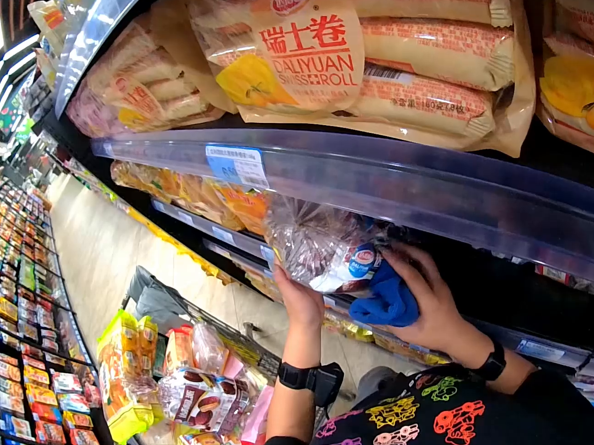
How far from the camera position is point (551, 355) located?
24.6cm

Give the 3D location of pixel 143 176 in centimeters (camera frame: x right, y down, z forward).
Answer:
(-35.8, -10.7, 57.9)

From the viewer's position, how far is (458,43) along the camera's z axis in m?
0.082

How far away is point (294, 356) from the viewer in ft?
1.180

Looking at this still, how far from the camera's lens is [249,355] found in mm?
911

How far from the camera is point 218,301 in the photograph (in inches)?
73.06

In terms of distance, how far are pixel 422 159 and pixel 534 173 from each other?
0.193 ft

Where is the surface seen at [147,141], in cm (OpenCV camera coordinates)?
(-20.6, -11.1, 33.6)

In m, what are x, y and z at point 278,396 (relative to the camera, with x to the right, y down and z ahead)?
(-0.033, 0.253, 0.356)

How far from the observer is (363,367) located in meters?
1.272

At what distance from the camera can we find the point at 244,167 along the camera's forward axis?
0.227 meters

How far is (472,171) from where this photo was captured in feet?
0.373

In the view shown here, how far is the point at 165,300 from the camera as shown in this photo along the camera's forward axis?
37.92 inches
